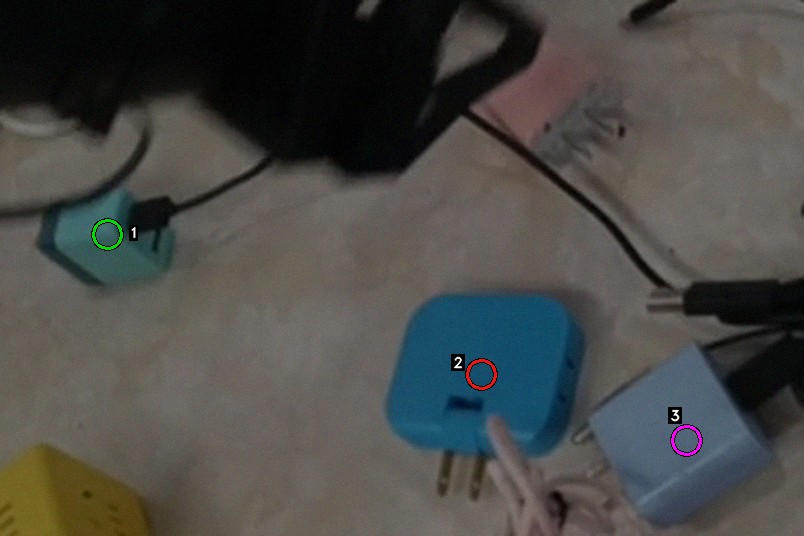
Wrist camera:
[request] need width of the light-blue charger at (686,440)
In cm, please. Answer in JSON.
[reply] {"answer_cm": 4}
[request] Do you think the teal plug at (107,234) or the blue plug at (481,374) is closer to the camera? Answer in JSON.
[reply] {"answer": "blue plug"}
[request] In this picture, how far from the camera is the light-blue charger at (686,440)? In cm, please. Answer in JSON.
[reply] {"answer_cm": 36}
